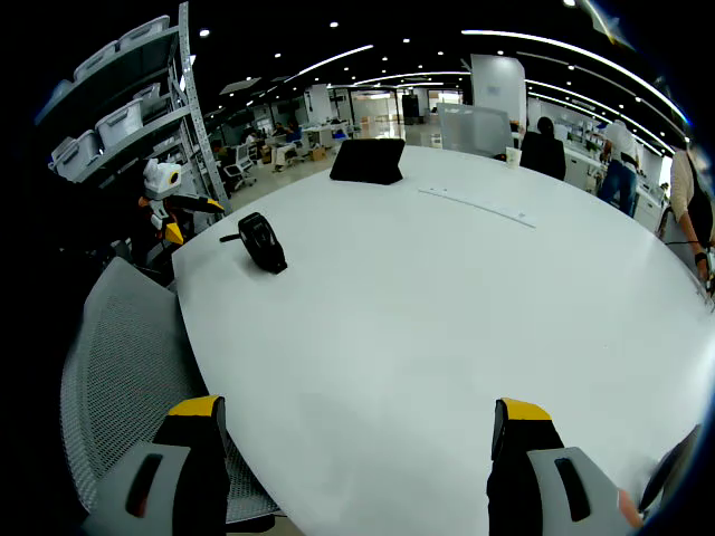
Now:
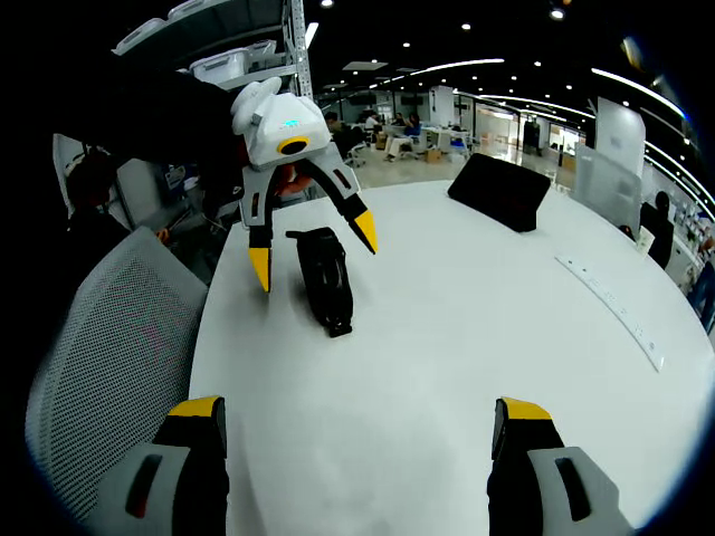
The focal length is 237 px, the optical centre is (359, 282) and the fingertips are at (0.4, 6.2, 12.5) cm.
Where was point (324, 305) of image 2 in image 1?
[266, 261]
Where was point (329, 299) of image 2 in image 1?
[269, 249]
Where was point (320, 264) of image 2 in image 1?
[257, 227]
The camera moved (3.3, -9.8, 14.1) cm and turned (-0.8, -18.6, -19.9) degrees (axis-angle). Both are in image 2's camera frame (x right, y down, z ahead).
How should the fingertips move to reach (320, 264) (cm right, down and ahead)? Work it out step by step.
Same point in image 1: (257, 227)
Lens distortion: too large to triangulate
Estimated depth: about 23.7 cm
Right of the camera = (x - centre x) * depth / focal length = (320 - 359) * 23.7 / 237 = -3.9 cm
Down from the camera = (y - centre y) * depth / focal length = (264 - 282) * 23.7 / 237 = -1.8 cm
Offset = (right, down, depth) - fingertips = (-3.9, -1.8, 23.7) - (0.4, 6.2, 12.5) = (-4.3, -8.0, 11.2) cm
Between the fingers? no
